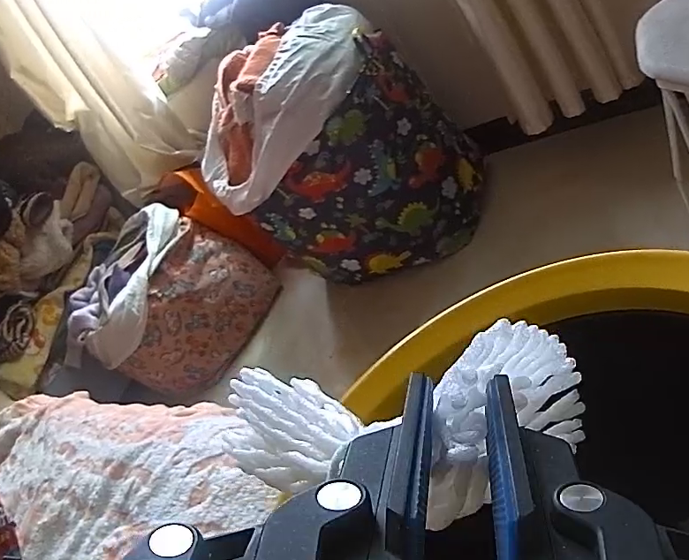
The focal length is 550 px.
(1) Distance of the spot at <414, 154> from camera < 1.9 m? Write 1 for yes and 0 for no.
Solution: 1
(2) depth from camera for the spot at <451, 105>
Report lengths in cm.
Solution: Roughly 130.7 cm.
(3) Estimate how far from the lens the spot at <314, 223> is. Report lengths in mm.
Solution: Roughly 1189 mm.
